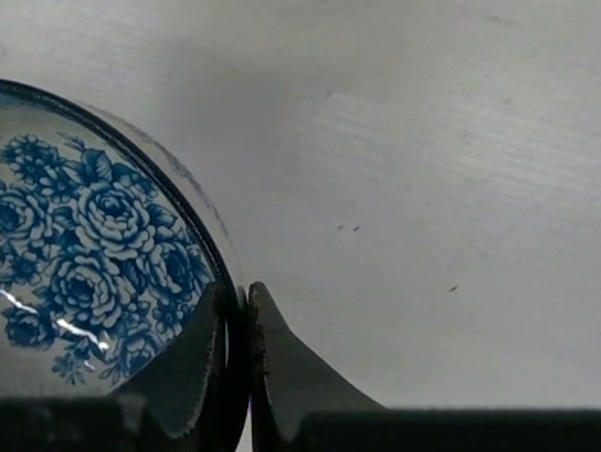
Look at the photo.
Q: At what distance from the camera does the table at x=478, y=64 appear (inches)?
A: Maybe 9.0 in.
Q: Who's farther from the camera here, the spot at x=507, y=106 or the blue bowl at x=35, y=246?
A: the spot at x=507, y=106
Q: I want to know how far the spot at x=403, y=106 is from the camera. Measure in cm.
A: About 23.8 cm.
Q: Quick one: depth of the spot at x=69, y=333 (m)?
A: About 0.188 m from the camera.
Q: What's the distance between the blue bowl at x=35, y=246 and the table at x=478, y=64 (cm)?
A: It comes to 16.9 cm.
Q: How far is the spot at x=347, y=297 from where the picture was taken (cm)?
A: Roughly 28.4 cm.
